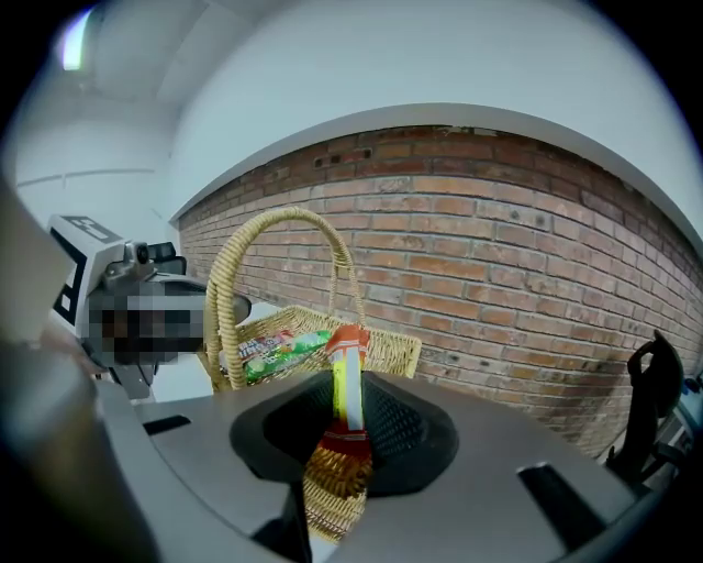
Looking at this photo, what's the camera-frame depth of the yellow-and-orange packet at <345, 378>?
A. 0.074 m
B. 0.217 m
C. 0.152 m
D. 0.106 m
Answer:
D
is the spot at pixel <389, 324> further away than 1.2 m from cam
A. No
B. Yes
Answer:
A
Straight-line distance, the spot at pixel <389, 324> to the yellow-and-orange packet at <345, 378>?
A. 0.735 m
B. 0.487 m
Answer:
B
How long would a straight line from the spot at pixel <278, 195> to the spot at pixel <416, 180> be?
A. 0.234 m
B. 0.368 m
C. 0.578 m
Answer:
C
